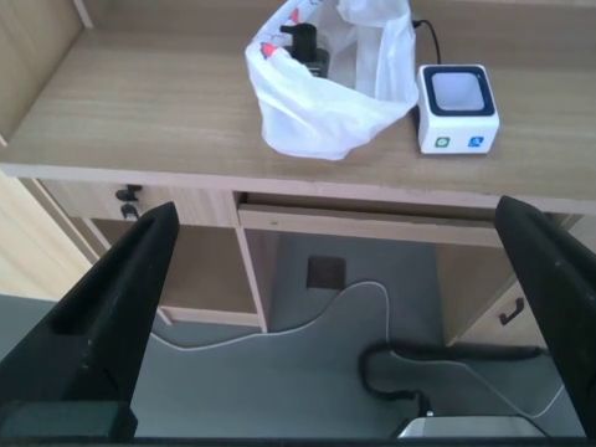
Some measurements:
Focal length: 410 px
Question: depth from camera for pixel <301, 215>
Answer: 62.9 cm or so.

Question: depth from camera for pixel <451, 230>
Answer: 63.3 cm or so.

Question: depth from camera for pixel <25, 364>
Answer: 7.5 cm or so.

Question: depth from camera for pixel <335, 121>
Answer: 51.4 cm or so.

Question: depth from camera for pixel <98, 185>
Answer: 59.2 cm or so.

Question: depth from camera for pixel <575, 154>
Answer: 57.5 cm or so.

